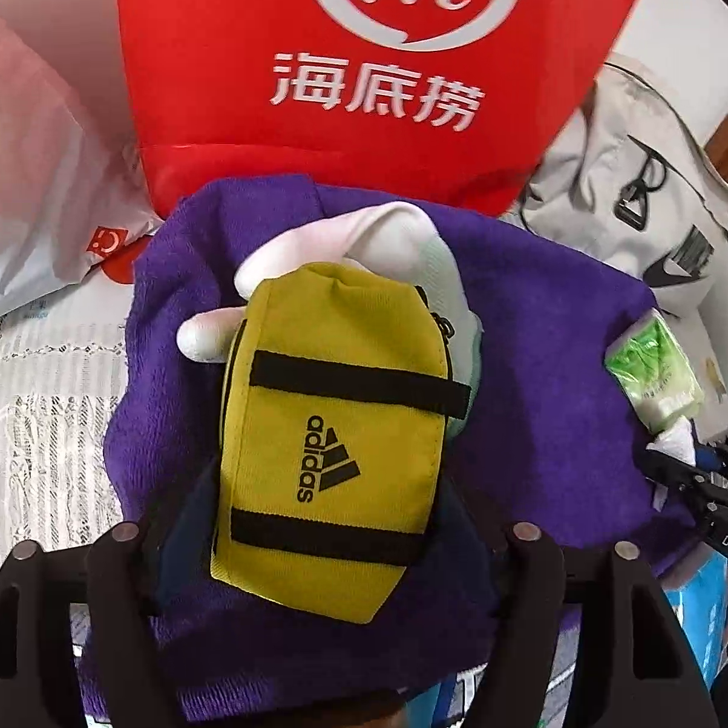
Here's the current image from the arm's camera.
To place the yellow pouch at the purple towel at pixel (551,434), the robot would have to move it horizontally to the right in the image.
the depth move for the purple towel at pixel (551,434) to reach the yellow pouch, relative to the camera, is closer
